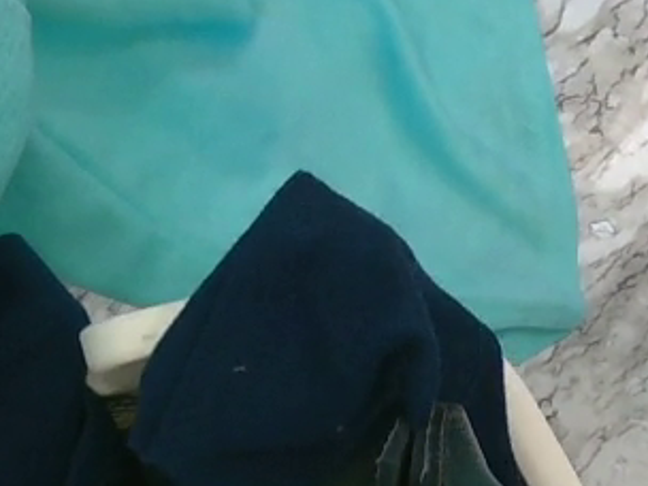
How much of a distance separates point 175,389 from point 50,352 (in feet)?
0.192

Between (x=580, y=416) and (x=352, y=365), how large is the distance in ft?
0.740

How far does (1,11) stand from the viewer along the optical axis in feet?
0.482

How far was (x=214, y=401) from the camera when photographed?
0.480ft

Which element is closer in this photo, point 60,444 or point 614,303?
point 60,444

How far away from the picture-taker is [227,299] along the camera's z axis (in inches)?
5.83

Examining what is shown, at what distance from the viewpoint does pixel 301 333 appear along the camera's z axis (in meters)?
0.146

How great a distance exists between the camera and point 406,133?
35.1 centimetres

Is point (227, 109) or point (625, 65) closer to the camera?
point (227, 109)

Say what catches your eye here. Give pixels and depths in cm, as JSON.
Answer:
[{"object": "basket", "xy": [555, 461], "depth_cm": 15.0}]

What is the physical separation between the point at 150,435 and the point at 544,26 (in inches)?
11.02

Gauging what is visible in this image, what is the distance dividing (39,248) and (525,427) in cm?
14.9

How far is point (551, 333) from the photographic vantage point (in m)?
0.340

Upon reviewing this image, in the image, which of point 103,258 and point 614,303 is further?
point 614,303

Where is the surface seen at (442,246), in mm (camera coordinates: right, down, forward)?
(49, 1, 341)

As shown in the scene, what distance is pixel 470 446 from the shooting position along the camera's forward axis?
11.5cm

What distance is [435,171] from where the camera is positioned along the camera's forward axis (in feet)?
1.149

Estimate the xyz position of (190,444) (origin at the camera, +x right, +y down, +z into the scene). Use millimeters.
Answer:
(-23, 35, 147)
